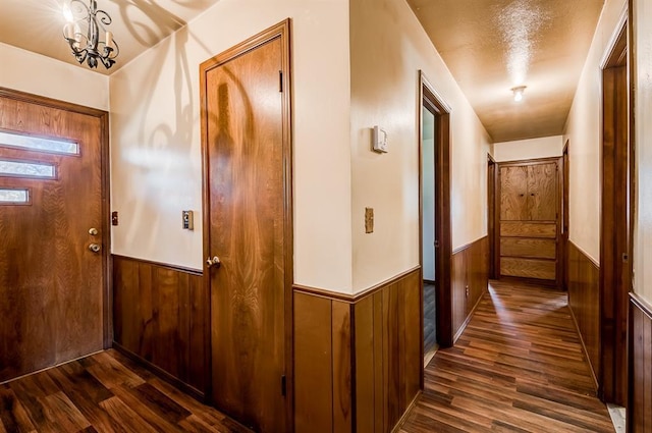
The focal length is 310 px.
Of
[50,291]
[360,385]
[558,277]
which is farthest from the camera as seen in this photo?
[558,277]

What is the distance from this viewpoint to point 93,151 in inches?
108

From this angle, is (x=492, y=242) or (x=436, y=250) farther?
(x=492, y=242)

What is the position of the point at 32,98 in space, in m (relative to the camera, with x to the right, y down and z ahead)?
(-2.32, -0.93, 2.42)

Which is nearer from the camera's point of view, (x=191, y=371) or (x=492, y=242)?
(x=191, y=371)

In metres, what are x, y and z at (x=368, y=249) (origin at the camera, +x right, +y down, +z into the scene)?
(0.20, 0.16, 1.49)

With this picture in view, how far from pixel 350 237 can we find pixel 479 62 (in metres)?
2.21

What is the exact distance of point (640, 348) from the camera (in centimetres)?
127

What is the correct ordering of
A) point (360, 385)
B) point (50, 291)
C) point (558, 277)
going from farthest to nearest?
point (558, 277)
point (50, 291)
point (360, 385)

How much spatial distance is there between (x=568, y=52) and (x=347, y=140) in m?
2.38

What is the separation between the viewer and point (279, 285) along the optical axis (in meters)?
1.60

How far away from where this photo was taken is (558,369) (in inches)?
95.8

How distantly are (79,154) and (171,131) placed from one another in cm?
112

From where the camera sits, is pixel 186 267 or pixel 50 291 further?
pixel 50 291

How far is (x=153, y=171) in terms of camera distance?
2387 millimetres

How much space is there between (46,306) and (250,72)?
8.28 ft

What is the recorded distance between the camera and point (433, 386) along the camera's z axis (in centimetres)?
219

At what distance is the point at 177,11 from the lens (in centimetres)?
194

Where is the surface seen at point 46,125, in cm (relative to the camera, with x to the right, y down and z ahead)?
(-227, -74, 249)

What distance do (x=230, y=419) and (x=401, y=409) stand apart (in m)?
1.03

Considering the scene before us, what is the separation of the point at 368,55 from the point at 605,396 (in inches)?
102

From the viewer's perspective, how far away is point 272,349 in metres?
1.64

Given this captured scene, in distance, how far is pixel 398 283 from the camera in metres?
1.79
